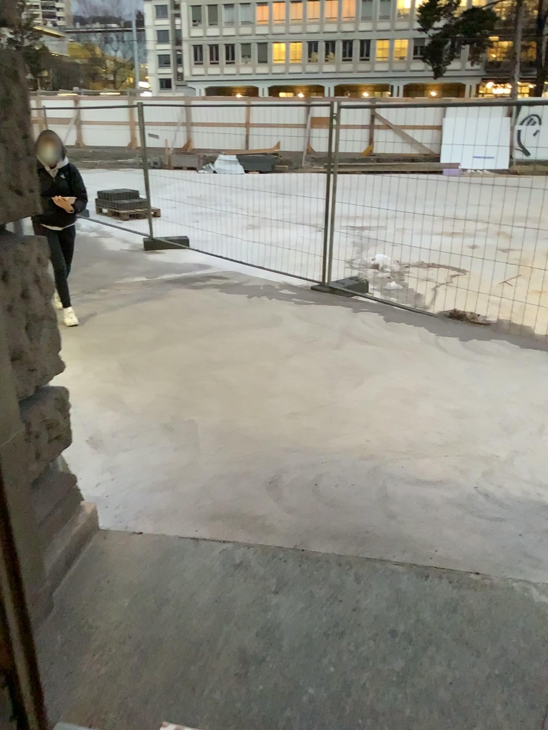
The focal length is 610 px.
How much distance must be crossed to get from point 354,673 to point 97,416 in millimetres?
2146

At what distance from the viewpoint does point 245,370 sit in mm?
4074

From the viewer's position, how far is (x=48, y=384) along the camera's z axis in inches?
79.2

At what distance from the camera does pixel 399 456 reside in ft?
9.49

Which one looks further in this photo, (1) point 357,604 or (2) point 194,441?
(2) point 194,441

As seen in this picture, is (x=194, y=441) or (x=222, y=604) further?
(x=194, y=441)

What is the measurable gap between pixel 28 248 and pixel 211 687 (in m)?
1.32

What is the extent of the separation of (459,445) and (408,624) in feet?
4.38

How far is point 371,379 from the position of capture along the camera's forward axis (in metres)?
3.88

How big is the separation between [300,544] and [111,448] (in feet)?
3.97

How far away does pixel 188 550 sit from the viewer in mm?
2162

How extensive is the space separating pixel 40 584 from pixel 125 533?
733 millimetres

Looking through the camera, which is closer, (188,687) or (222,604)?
(188,687)

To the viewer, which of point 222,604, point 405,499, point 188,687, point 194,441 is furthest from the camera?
point 194,441

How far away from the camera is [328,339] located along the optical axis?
474cm

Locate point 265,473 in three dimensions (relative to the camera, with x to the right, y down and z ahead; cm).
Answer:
(-3, 52, 273)

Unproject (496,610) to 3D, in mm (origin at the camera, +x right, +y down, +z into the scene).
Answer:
(696, 788, 1883)

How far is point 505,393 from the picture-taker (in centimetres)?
365

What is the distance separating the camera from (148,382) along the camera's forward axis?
12.8 feet

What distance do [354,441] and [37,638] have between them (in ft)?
5.77

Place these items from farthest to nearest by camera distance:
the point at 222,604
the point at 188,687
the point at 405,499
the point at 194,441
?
the point at 194,441, the point at 405,499, the point at 222,604, the point at 188,687

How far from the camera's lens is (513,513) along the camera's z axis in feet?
7.87

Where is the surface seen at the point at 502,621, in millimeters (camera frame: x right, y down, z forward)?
(696, 804, 1837)
